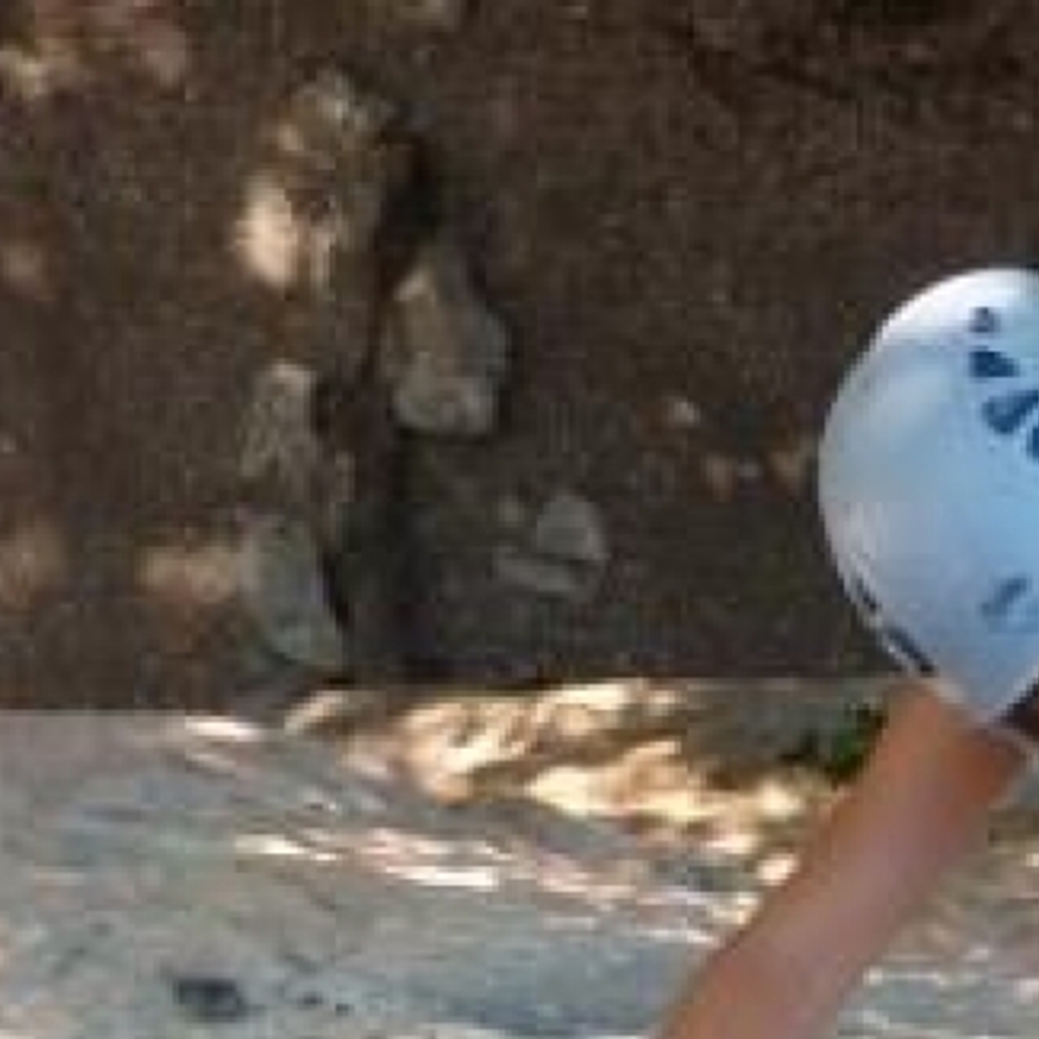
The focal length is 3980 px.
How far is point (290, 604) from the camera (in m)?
6.957
